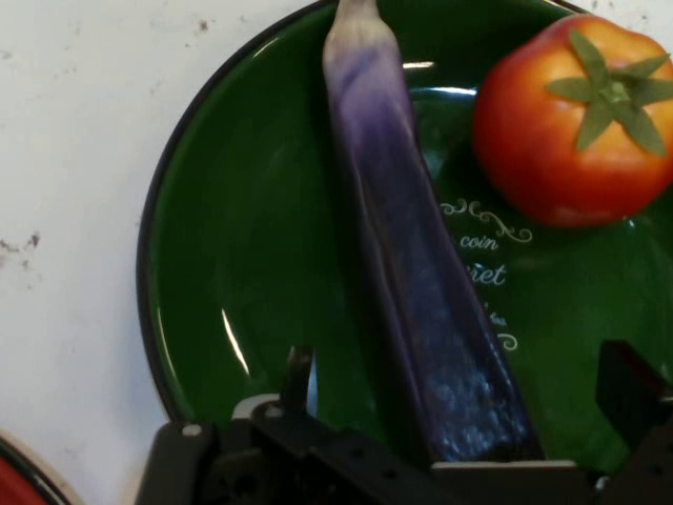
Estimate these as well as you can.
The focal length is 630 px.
Q: Check whether the camera can see an eggplant. True or false?
A: true
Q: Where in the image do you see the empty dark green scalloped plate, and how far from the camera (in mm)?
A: I can't tell, because I don't see any empty dark green scalloped plate.
Q: How far into the scene is the spot at column 174, row 335, counting from the camera?
A: 216 mm, roughly.
